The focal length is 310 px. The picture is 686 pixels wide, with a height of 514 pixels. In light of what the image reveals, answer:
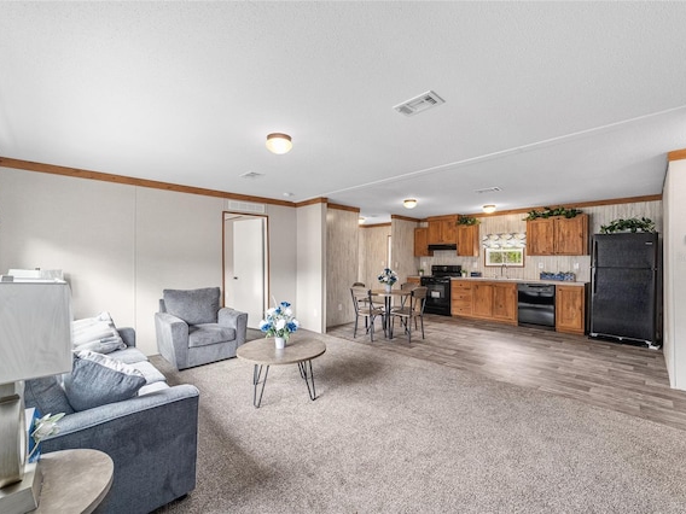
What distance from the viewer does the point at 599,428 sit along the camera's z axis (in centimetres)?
260

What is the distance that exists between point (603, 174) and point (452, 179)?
1.89 m

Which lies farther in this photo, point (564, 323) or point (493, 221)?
point (493, 221)

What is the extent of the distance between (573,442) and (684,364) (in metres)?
2.08

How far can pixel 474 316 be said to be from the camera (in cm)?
724

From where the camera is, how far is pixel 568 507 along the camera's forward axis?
1.79 m

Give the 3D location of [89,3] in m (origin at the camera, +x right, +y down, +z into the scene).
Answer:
(-1.14, -1.14, 1.36)

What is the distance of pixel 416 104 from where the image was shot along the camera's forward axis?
7.56 ft

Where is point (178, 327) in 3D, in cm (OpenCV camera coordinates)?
(-200, 85, 369)

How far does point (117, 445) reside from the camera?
151 centimetres

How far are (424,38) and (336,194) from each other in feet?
12.9

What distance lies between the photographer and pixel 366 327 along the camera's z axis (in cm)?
583

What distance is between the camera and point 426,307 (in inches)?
314

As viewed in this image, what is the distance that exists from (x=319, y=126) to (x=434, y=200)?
4001 mm

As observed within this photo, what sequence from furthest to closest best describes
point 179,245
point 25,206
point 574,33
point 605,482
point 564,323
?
point 564,323
point 179,245
point 25,206
point 605,482
point 574,33

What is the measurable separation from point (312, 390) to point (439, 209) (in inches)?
209

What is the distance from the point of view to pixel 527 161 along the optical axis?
144 inches

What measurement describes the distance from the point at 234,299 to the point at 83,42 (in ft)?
15.8

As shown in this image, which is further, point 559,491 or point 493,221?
point 493,221

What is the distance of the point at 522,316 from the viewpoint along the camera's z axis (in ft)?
21.5

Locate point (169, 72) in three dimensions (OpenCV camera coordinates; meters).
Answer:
(-1.06, -1.13, 1.87)

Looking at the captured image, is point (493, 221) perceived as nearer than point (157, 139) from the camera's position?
No

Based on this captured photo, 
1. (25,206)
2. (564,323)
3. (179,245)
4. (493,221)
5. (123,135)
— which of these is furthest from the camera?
(493,221)
